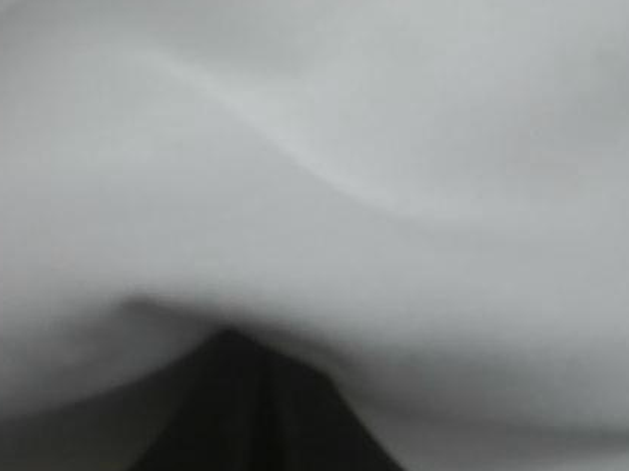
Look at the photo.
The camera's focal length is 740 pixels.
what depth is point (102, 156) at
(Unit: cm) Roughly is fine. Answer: approx. 10 centimetres
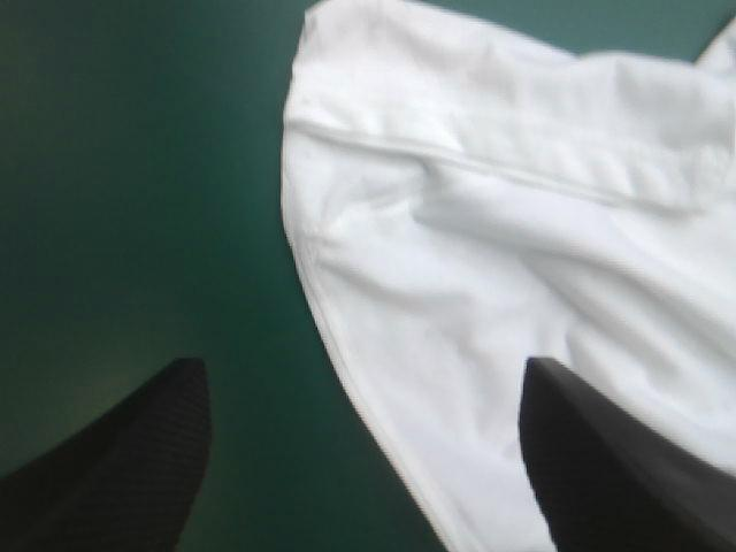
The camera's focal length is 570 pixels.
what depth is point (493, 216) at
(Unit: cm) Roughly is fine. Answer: approx. 26 centimetres
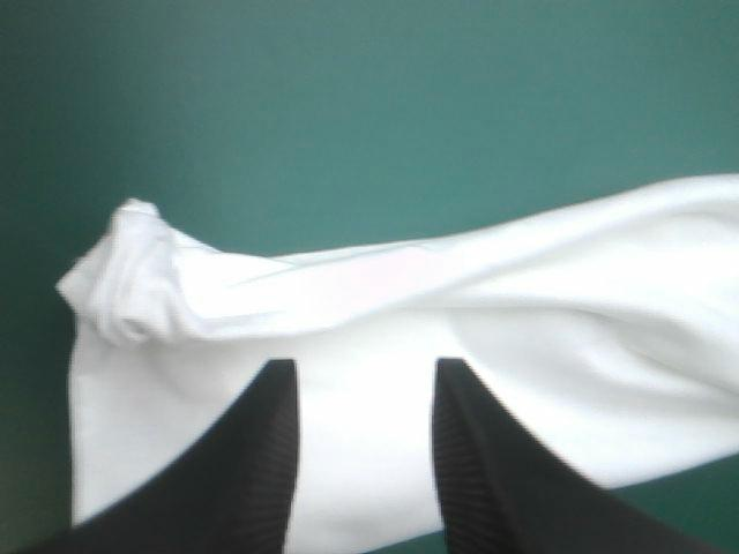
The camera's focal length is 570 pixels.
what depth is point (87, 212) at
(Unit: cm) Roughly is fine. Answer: approx. 25 centimetres
